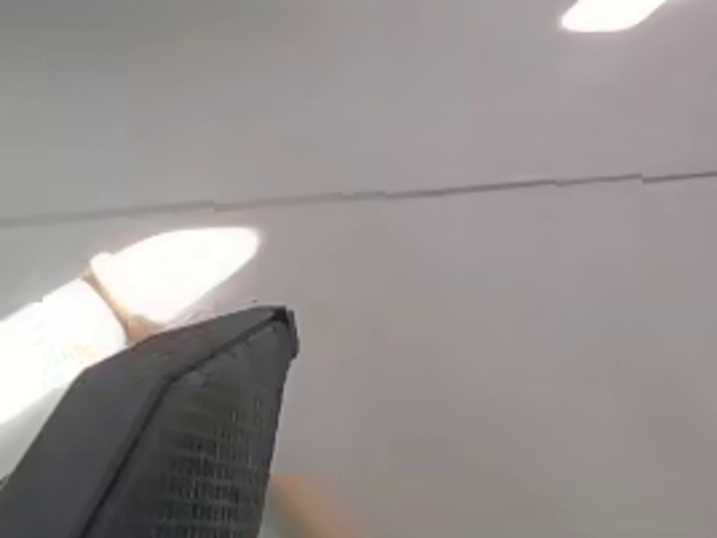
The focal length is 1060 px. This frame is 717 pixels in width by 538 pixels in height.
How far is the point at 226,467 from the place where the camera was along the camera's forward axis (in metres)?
0.087

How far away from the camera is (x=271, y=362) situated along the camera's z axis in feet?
0.325

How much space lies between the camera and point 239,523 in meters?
0.090

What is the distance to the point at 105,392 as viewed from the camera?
80 millimetres

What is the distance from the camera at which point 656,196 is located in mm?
298

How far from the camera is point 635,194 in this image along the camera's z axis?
297 mm

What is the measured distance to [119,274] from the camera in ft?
0.895

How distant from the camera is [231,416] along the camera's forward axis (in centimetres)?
8.8
